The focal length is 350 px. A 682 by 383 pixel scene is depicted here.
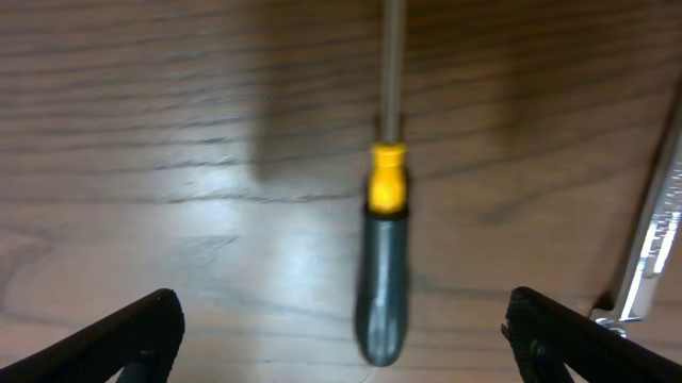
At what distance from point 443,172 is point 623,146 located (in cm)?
6.5

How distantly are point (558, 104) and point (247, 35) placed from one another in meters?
0.11

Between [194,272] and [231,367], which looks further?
[231,367]

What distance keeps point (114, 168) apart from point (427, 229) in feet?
0.40

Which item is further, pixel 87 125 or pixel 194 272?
pixel 194 272

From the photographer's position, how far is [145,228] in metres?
0.14

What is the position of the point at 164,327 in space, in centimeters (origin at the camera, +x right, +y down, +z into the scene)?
(-4.4, 3.5, 8.7)

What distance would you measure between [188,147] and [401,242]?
0.08m

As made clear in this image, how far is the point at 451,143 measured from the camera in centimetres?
12.3

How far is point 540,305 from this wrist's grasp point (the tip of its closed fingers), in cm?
5.1

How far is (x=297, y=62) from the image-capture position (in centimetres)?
11.1

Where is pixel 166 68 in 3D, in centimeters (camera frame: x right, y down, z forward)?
(-5.6, -4.0, 11.2)

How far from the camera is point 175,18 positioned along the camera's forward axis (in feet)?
0.35

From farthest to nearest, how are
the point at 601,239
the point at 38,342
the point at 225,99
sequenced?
the point at 38,342, the point at 601,239, the point at 225,99

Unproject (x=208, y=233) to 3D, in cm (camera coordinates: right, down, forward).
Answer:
(-5.2, 1.8, 14.0)

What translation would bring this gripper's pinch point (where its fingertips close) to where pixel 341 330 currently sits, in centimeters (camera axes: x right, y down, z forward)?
(0.2, 3.2, 6.9)

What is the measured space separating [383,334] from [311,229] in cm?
5.1

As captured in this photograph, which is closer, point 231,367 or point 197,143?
point 197,143

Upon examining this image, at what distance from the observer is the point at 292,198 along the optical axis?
133 millimetres

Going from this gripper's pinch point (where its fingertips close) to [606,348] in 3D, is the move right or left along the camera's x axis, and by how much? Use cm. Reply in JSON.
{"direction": "right", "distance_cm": 4.9}

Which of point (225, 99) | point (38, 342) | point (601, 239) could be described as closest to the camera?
point (225, 99)

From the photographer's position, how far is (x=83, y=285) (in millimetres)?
152

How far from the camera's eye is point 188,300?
0.15 meters

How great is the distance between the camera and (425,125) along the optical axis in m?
0.12

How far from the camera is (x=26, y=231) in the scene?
0.456 ft

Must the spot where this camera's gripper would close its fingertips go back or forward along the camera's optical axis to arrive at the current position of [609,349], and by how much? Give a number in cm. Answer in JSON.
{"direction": "back", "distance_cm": 3.4}

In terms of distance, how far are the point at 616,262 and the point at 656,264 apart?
15mm
